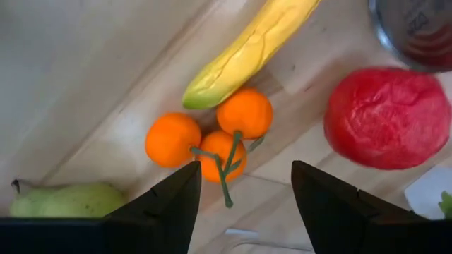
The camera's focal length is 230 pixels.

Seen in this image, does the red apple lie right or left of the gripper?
right

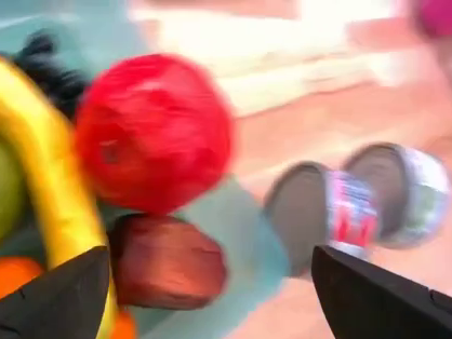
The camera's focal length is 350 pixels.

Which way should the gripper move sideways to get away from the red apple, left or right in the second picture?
right

